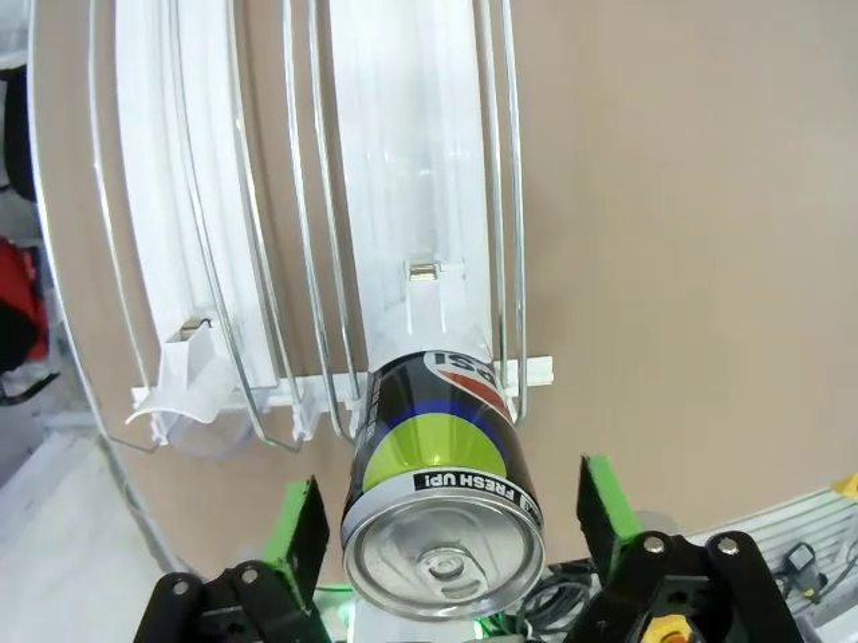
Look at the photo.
Q1. What would you say the width of the can at x=443, y=457 is?
A. 1.9 cm
B. 3.1 cm
C. 5.0 cm
D. 1.2 cm
A1. C

Q2. Could you estimate how far the can at x=443, y=457 is from the camera?
A. 20.7 cm
B. 34.8 cm
C. 58.3 cm
D. 12.4 cm
A2. D

